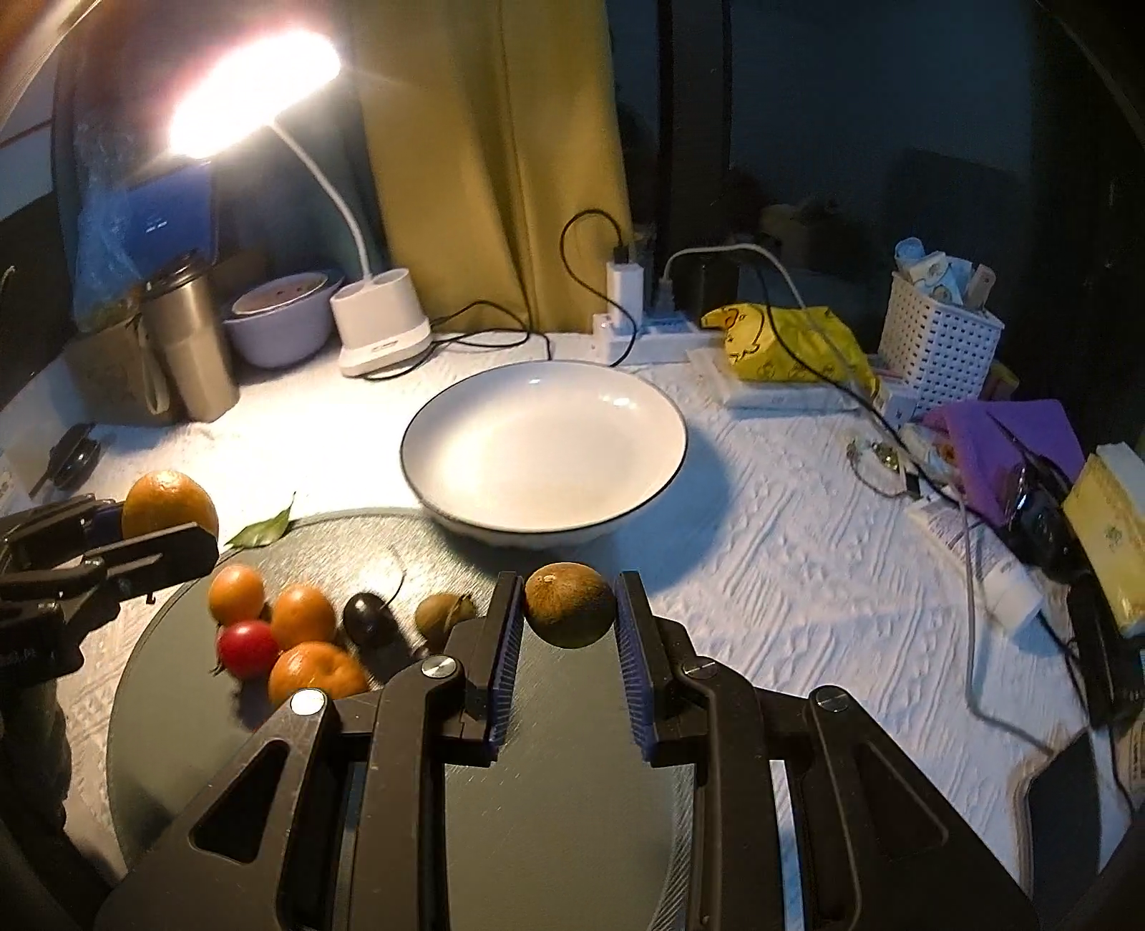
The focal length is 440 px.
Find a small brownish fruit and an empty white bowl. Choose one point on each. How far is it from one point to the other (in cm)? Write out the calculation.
Small brownish fruit: at (571, 604), depth ~ 10.7 cm
Empty white bowl: at (437, 430), depth ~ 29.4 cm
Offset in the image plane ~ 10.8 cm
Depth offset = 29.4 - 10.7 = 18.7 cm
Straight-line distance = sqrt(offset in the image plane**2 + depth offset**2) = sqrt(10.8**2 + 18.7**2) = 21.6 cm
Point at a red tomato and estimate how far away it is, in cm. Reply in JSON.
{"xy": [247, 649], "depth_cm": 15.1}
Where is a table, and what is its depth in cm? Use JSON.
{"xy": [773, 545], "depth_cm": 22.7}
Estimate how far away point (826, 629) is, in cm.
18.3
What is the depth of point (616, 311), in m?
0.393
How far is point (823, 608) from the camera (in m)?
0.192
